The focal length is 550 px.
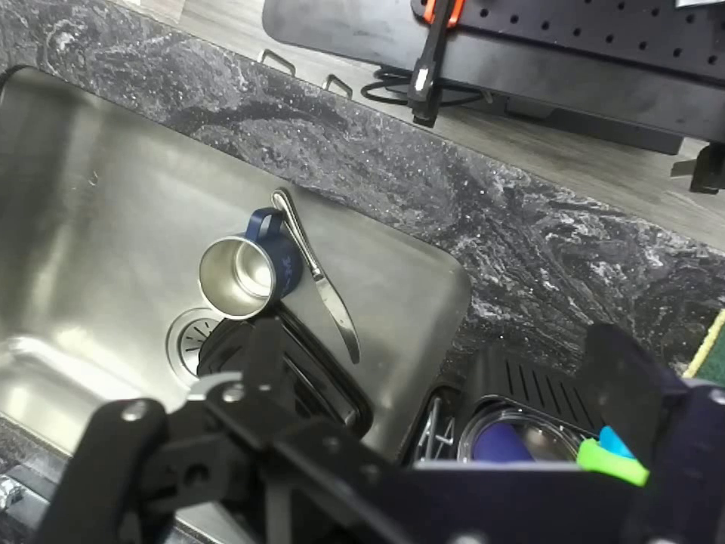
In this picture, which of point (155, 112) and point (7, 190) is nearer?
point (155, 112)

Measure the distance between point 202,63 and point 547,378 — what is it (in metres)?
0.407

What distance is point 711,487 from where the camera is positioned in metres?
0.085

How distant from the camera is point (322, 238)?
65.2cm

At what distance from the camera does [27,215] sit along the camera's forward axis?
0.695 meters

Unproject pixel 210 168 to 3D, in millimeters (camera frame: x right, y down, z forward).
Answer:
(-185, -125, 666)

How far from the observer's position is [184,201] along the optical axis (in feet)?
2.235

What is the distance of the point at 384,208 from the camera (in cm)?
49.8

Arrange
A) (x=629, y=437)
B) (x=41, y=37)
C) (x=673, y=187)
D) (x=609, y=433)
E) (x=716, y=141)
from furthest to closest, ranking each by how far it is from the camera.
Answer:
1. (x=673, y=187)
2. (x=41, y=37)
3. (x=716, y=141)
4. (x=609, y=433)
5. (x=629, y=437)

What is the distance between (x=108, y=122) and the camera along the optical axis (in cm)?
68.5

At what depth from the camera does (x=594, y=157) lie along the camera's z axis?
1333mm

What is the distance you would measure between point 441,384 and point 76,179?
541 mm

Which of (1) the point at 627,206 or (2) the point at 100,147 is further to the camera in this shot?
(1) the point at 627,206

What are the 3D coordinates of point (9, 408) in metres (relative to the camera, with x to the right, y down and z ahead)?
(-0.442, 0.171, 0.672)

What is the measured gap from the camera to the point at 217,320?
0.701m

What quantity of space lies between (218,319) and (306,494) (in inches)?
25.03

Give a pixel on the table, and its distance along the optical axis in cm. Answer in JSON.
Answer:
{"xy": [531, 242], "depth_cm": 48.4}

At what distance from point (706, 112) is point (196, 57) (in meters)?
0.449
